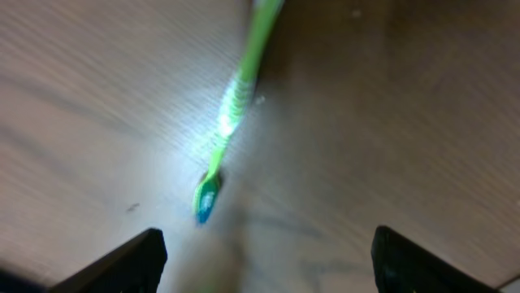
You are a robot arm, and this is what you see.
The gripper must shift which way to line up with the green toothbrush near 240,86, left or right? Left
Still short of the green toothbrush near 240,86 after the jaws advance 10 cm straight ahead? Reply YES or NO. NO
